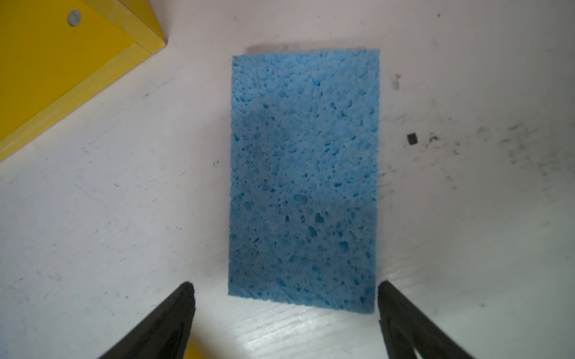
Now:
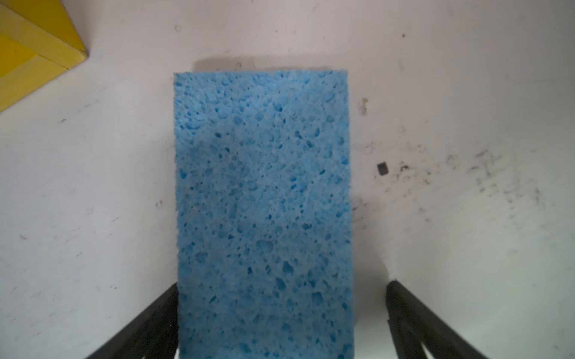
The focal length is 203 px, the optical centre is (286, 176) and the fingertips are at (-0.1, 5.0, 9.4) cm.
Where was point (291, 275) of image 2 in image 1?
[322, 225]
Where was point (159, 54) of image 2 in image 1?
[221, 40]
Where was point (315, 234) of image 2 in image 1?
[344, 191]
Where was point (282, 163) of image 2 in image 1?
[318, 129]
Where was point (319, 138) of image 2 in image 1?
[351, 109]
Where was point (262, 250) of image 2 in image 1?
[298, 203]
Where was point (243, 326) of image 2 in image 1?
[280, 264]
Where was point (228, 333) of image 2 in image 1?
[267, 268]
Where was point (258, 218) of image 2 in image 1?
[296, 176]
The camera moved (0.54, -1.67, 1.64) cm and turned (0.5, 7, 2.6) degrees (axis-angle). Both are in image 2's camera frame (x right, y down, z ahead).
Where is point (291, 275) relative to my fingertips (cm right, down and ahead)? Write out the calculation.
In image 1: (322, 225)
Lens distortion: small
Without the rotation = (322, 225) rotated by (-0.5, -7, -2.6) degrees = (299, 225)
Shift in y = 225 - 275 = -50 px
Pixels from centre = 225 - 176 = 49 px
Depth = (focal length * move down - pixels from centre * move ahead) / shift = (203 * (-1.67) - 49 * 1.64) / (-50) = (-339.01 - 80.36) / (-50) = -419.37 / (-50) = 8.4 cm
Right of the camera ~ 0.2 cm
Down from the camera ~ 3.9 cm
Offset = (right, down, depth) - fingertips = (0.2, 3.9, 8.4) - (-0.1, 5.0, 9.4) = (0.3, -1.1, -1.0) cm
Would closing now pinch that exact spot? maybe
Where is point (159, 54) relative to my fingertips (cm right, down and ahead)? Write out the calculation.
In image 1: (221, 40)
Lens distortion: small
Without the rotation = (221, 40) rotated by (-0.5, -7, -2.6) degrees = (186, 40)
Shift in x = 186 - 159 = 27 px
Pixels from centre = 186 - 286 = -100 px
Depth = (focal length * move right - pixels from centre * move ahead) / shift = (203 * 0.54 - (-100) * 1.64) / 27 = (109.62 - (-164)) / 27 = 273.62 / 27 = 10.1 cm
Right of the camera ~ -6.4 cm
Down from the camera ~ -5.7 cm
Offset = (right, down, depth) - fingertips = (-6.4, -5.7, 10.1) - (-0.1, 5.0, 9.4) = (-6.3, -10.7, 0.7) cm
Would closing now pinch that exact spot? no
